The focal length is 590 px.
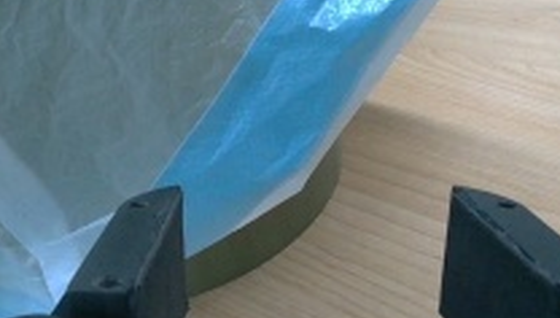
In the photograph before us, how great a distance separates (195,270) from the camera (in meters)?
0.204

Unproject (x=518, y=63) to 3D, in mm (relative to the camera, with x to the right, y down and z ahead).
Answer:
(120, -48, 303)

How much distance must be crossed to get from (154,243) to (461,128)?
0.209 m

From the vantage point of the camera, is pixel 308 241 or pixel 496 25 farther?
pixel 496 25

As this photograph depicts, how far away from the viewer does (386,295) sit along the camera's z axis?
0.193m

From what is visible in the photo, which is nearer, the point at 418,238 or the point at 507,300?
the point at 507,300

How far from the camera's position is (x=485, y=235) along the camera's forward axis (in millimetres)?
87

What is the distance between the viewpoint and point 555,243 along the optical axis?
80 mm

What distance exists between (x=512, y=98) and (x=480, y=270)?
208 mm

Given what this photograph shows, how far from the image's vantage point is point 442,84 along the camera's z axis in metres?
0.300

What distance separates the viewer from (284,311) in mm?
196

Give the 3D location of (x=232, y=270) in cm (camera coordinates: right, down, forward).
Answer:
(-1.7, 4.1, 21.0)

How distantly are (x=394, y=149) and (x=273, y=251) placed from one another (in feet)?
0.261

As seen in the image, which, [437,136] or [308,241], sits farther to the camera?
[437,136]

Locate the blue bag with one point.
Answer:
[329, 79]

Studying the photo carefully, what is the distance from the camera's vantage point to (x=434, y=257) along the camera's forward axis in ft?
0.669

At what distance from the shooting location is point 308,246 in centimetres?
22.0

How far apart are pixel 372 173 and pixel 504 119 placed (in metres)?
0.067
